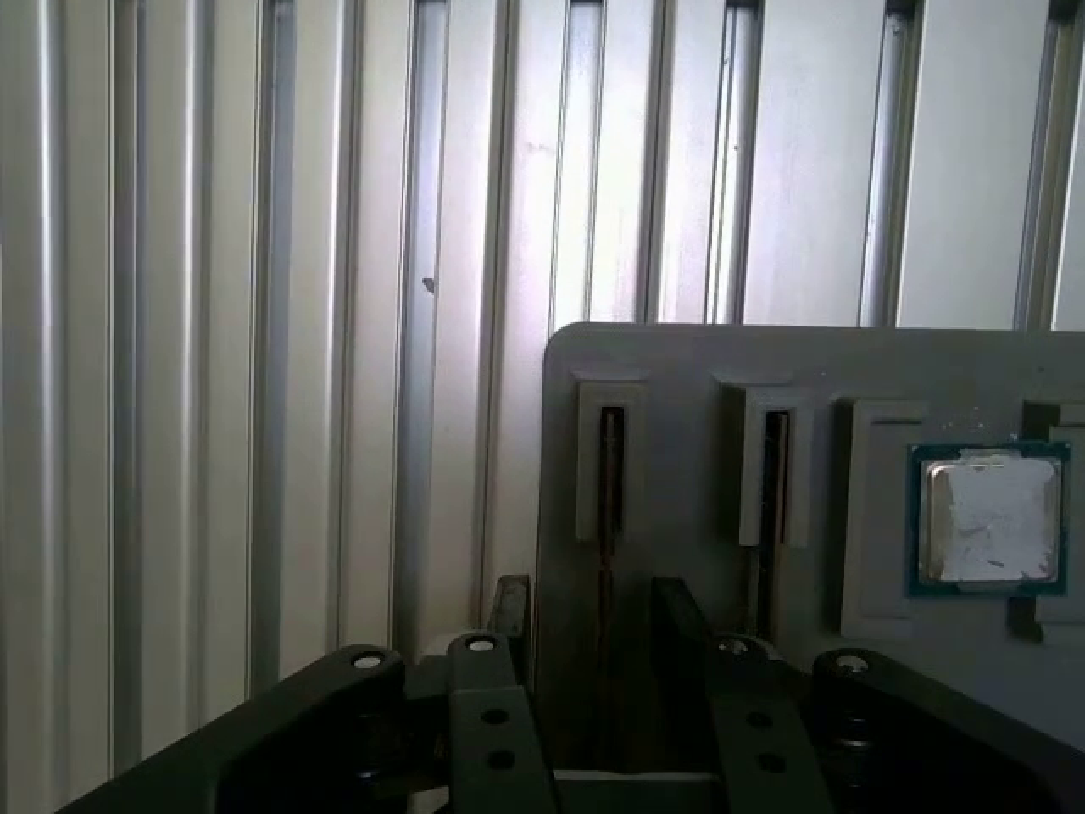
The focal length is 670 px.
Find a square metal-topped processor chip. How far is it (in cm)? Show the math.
Pixel: (992, 524)
Edge pixels: (989, 448), (989, 592)
Apparent size = 592 - 448 = 144 px
Physical size ≈ 3.4 cm
Distance = focal length * physical size / apparent size = 670 * 3.4 / 144 = 15.8 cm
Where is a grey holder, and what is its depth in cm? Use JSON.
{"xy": [712, 363], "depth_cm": 16.3}
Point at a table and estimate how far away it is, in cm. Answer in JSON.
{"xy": [205, 340], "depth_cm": 17.7}
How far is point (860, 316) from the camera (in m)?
0.168
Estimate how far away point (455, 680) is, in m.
0.101
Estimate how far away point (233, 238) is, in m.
0.175
